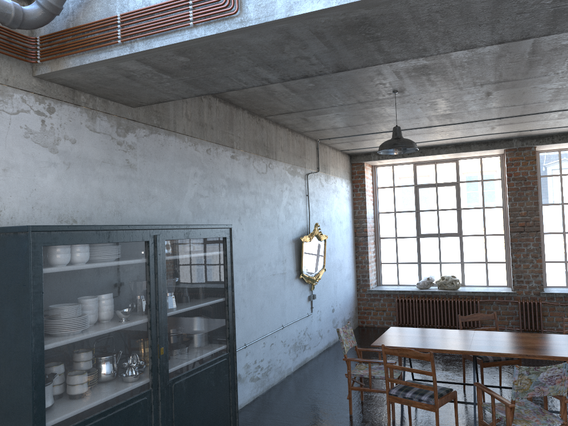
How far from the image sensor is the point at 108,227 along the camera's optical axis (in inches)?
136

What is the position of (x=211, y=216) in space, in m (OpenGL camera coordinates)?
(-0.86, -0.04, -5.78)

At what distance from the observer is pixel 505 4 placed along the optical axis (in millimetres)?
2743

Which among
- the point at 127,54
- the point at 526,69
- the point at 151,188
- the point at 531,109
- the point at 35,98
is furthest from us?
the point at 531,109

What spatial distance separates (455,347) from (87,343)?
3.76 meters

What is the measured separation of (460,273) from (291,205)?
16.7 ft

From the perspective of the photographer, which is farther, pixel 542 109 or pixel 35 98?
pixel 542 109

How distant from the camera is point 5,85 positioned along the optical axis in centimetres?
346

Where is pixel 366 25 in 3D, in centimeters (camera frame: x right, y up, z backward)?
(50, 113, -296)

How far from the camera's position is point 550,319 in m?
9.57

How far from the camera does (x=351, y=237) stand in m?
11.0

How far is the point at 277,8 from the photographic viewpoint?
283 centimetres

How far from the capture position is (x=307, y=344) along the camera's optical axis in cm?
829

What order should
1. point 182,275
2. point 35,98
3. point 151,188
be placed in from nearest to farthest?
point 35,98 → point 182,275 → point 151,188

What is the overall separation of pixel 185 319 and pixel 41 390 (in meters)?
1.49

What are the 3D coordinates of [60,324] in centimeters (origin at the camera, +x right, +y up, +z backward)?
(-140, -70, -310)

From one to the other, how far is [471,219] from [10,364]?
9909 millimetres

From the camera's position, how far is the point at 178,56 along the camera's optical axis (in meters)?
3.37

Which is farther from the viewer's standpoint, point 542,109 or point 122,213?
point 542,109

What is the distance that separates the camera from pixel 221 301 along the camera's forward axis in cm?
483

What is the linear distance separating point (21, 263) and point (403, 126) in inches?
264

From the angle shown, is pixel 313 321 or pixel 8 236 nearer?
pixel 8 236

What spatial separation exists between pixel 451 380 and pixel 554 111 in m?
4.36
